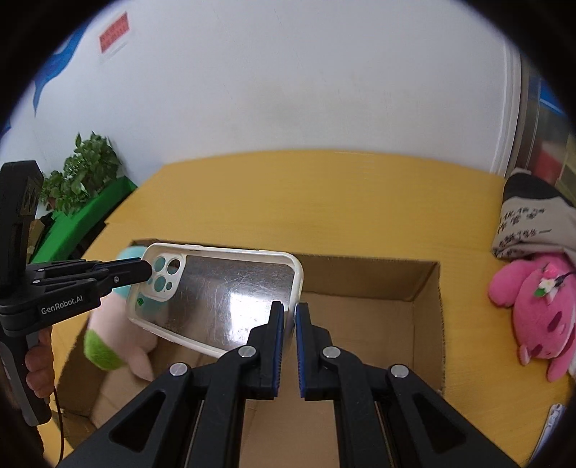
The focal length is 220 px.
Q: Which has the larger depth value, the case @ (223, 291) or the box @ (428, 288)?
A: The box is further away.
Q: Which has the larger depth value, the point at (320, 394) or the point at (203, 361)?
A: The point at (203, 361) is further away.
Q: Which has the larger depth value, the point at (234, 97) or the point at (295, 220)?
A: The point at (234, 97) is further away.
